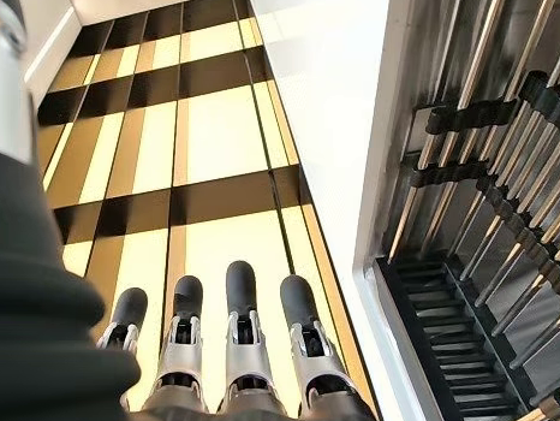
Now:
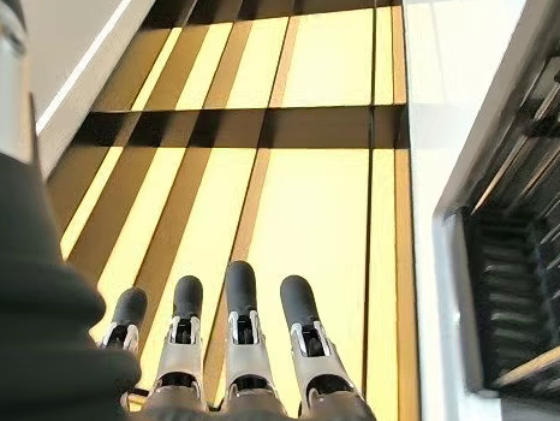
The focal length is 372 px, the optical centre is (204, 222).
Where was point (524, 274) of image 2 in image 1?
[456, 316]
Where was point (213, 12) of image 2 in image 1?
[103, 104]
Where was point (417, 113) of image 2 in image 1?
[311, 171]
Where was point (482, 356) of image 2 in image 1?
out of view
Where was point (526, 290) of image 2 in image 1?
[464, 332]
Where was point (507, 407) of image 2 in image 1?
out of view
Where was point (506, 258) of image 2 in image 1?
[433, 301]
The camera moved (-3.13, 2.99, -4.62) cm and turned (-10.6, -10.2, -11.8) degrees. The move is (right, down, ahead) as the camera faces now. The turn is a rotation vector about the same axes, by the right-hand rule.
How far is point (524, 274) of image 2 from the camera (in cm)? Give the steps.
Same point in image 1: (456, 316)
Lens distortion: too large to triangulate
Estimated depth ≈ 39.1 cm
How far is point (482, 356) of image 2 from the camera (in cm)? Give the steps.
Same point in image 1: out of view, so can't triangulate
Estimated depth ≈ 36.1 cm
